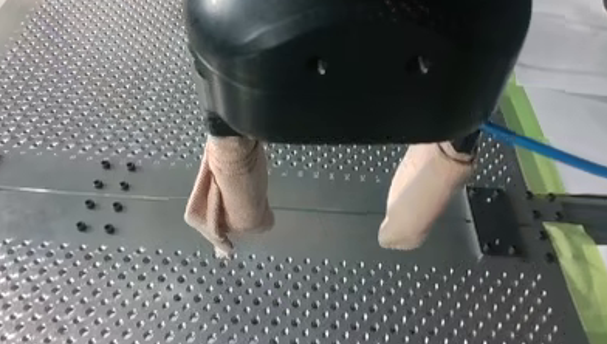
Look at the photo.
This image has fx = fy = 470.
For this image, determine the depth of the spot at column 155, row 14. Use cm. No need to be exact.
That's 79cm.
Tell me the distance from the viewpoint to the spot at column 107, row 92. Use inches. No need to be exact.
Close to 26in.
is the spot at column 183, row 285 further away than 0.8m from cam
no
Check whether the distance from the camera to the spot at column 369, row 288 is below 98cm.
yes
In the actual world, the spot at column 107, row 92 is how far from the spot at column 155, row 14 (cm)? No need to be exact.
Roughly 20cm.
